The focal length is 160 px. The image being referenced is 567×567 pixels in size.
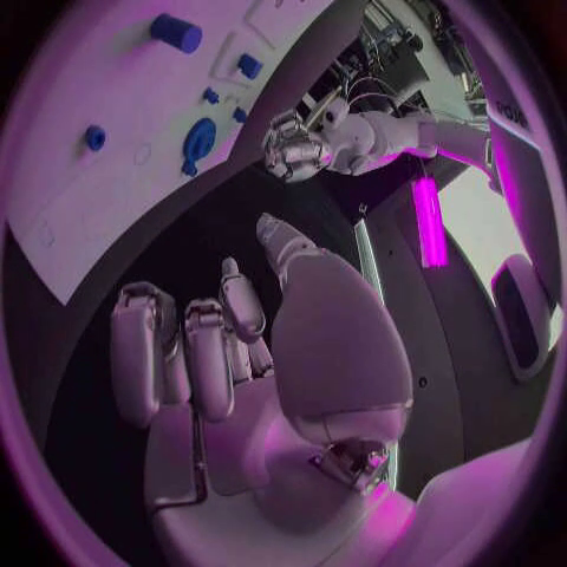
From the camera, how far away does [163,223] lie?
26.9 centimetres

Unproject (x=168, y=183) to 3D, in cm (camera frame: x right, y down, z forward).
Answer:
(-17.5, -12.4, 19.7)

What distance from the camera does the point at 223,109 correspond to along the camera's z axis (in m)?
0.189

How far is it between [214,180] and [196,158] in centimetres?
20.1

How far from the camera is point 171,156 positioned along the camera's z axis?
0.536ft

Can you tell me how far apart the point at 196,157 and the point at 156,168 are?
68 mm

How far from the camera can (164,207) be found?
0.238m

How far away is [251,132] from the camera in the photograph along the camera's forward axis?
36.9 centimetres

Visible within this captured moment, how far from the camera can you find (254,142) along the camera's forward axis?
0.444 m

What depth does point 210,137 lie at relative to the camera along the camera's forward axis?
19.2 cm

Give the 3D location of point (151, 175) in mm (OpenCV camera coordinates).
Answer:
(-166, -111, 150)

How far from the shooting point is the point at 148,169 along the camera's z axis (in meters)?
0.137

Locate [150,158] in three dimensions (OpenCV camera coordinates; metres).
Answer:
(-0.152, -0.117, 0.130)

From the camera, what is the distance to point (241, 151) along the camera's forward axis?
41.4cm
